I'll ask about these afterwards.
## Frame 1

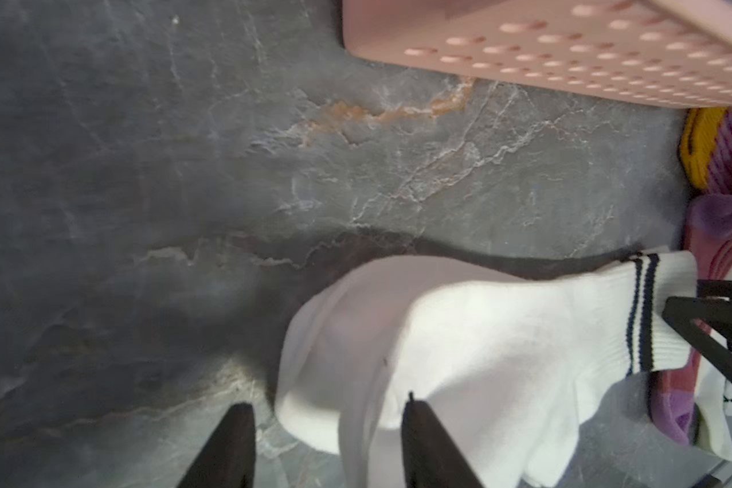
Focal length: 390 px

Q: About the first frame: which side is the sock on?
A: Right.
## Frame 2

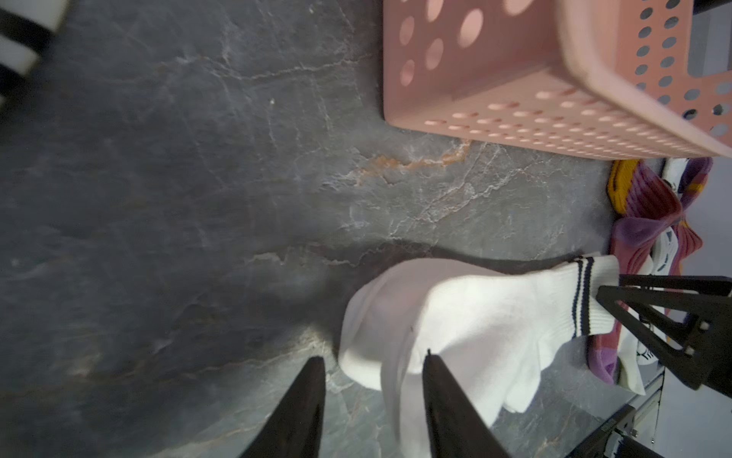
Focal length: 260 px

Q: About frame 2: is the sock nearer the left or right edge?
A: Right.
